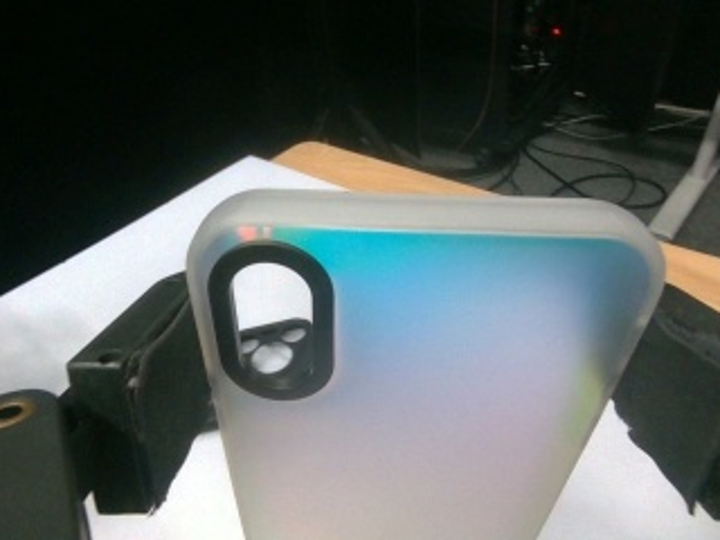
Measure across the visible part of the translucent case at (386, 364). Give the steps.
Actual size ≈ 6.3 cm
Edges: (205, 364), (624, 364)
Size in the image = 624 - 205 = 419 px
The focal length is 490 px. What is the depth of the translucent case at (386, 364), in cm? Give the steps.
Distance from the camera = focal length × actual size / size in the image = 490 × 6.3 / 419 = 7.4 cm
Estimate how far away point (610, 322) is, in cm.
6.9
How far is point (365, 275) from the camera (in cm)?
6.5
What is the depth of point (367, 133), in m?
1.591
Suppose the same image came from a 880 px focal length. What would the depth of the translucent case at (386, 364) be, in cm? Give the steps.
Distance from the camera = focal length × actual size / size in the image = 880 × 6.3 / 419 = 13.2 cm
